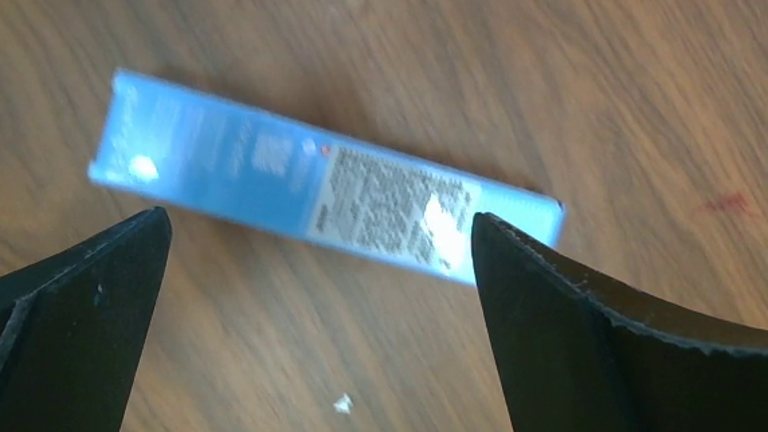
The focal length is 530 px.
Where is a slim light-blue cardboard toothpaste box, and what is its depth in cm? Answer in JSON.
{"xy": [194, 149], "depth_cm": 16.9}
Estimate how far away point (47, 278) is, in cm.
9.4
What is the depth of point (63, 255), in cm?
10.7
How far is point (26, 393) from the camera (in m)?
0.082
